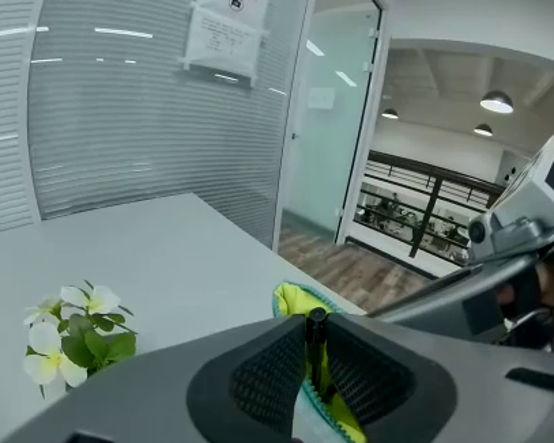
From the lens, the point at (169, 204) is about 0.711 metres away.
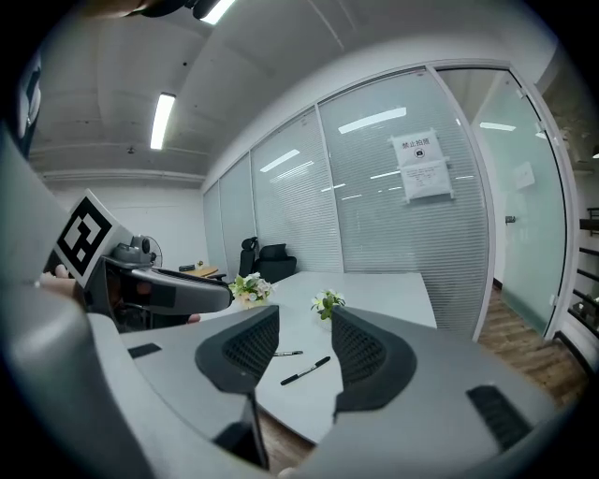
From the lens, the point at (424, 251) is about 0.778 metres away.
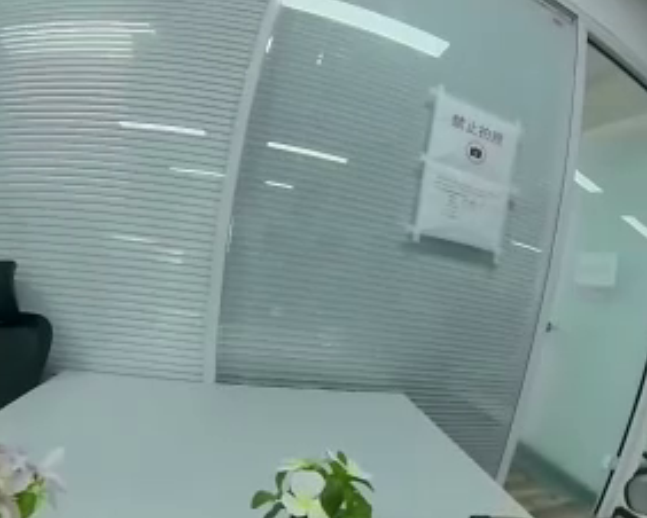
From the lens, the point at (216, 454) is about 0.544 metres away.
